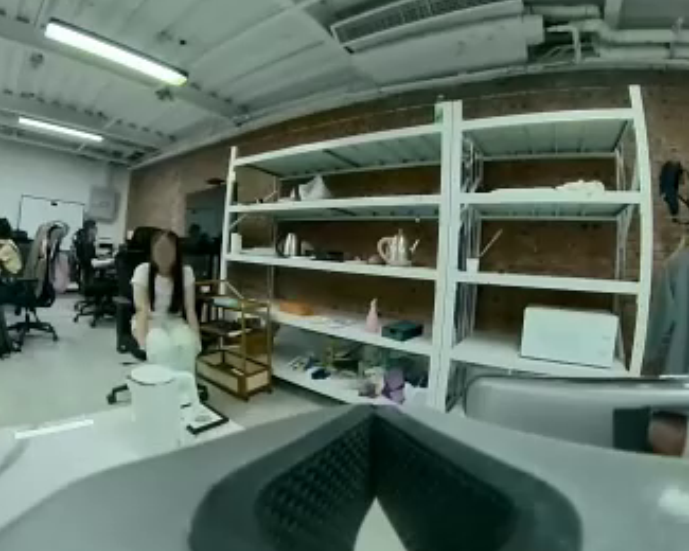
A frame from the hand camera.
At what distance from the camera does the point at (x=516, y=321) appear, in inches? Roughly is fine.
I'd say 78 in.
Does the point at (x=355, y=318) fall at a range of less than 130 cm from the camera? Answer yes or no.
No
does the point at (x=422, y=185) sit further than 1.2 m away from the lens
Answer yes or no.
Yes
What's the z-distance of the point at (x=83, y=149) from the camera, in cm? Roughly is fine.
Looks like 438 cm.
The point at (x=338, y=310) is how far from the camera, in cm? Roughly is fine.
The point at (x=338, y=310) sits about 270 cm away.
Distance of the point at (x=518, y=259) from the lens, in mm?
1946 mm, roughly.
